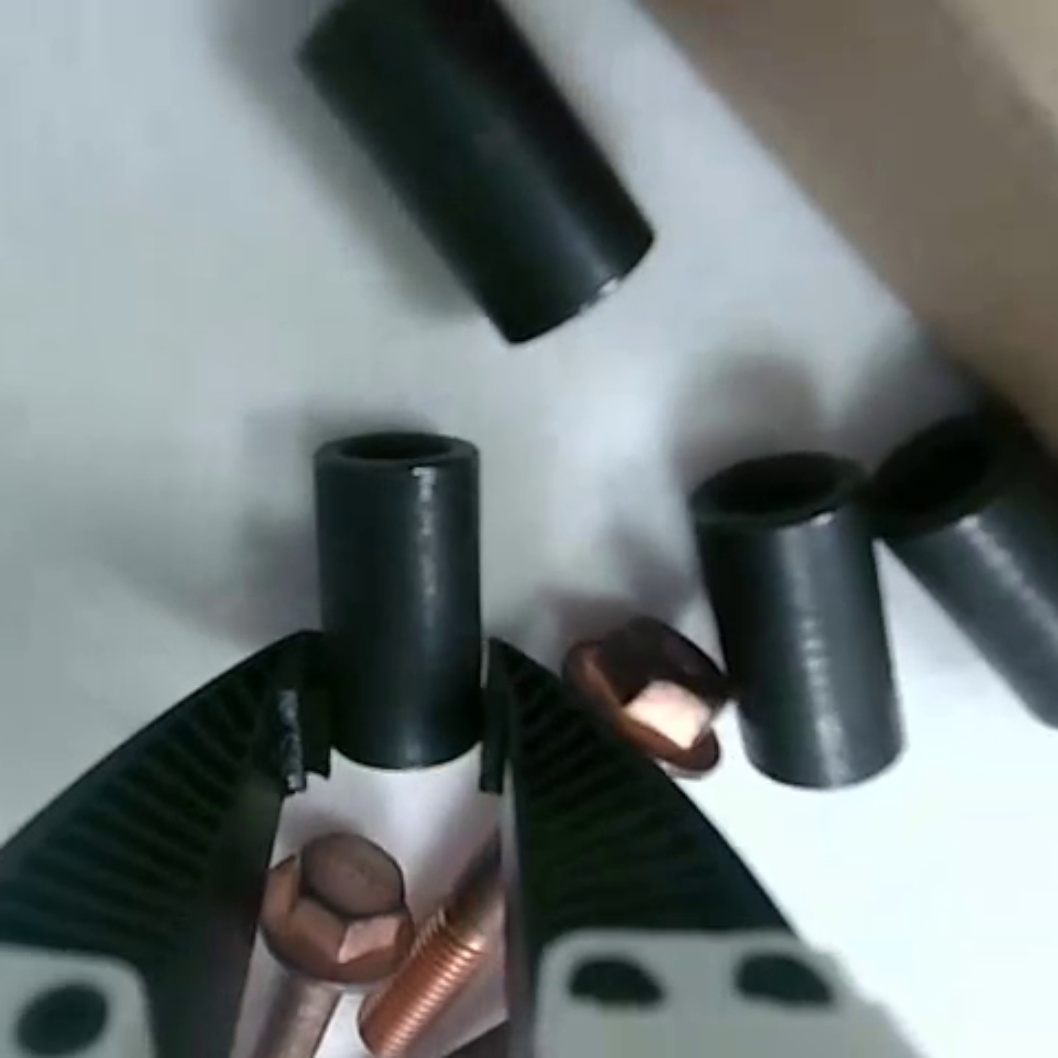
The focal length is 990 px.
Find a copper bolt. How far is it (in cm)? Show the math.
Pixel: (336, 924)
Edge pixels: (268, 943), (407, 950)
Span in pixels = sqrt((407 - 268)**2 + (950 - 943)**2) = 139 px
Physical span ~ 1.8 cm
Distance = focal length * physical span / span in pixels = 990 * 1.8 / 139 = 12.8 cm
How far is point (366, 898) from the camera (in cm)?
12.7
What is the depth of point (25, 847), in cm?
9.4
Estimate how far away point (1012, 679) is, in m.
0.112
